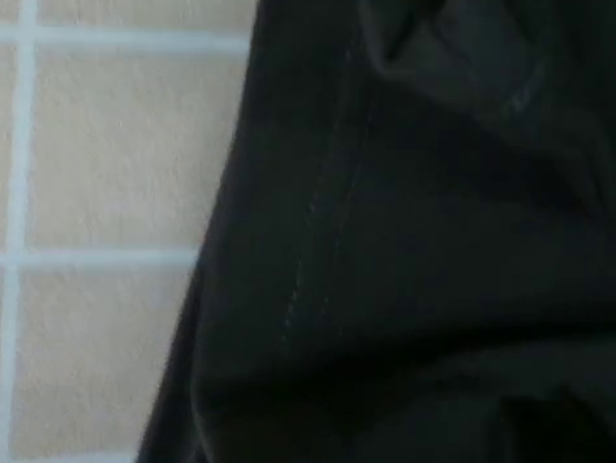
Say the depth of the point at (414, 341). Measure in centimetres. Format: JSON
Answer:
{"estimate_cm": 21.1}
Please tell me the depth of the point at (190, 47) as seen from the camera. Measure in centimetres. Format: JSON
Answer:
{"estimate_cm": 19.0}
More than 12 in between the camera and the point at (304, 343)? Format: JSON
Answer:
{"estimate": false}
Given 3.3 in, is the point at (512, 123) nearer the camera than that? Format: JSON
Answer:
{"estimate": false}
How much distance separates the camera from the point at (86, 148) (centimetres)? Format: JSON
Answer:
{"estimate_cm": 18.8}
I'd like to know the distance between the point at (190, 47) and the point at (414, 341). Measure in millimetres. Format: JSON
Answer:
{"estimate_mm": 66}
